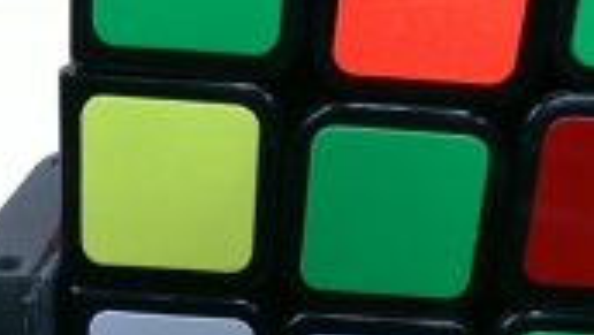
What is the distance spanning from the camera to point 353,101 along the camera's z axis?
74mm

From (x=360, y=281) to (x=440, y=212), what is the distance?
0.011 metres

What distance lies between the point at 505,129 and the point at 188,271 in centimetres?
3.5

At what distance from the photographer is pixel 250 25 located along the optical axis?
71 millimetres

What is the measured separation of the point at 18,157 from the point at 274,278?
27.4 cm

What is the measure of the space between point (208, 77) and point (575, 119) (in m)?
0.035

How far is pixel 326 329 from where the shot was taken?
7.8cm

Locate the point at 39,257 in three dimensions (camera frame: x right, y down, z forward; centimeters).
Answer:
(-2.7, 0.9, 7.7)

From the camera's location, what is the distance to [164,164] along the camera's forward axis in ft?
0.243

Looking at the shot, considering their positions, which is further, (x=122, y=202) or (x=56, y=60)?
(x=56, y=60)

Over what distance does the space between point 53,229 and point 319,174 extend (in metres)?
0.031

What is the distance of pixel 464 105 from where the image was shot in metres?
0.073

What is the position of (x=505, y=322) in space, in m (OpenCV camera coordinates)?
(0.021, 0.016, 0.077)

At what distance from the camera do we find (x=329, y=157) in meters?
0.074

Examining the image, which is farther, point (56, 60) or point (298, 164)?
point (56, 60)

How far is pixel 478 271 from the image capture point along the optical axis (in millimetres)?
77

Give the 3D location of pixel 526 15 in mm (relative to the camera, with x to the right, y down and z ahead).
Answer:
(21, -14, 71)

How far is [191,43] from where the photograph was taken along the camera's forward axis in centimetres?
7.2

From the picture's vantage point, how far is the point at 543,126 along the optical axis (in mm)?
73

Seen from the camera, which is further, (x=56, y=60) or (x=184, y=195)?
(x=56, y=60)
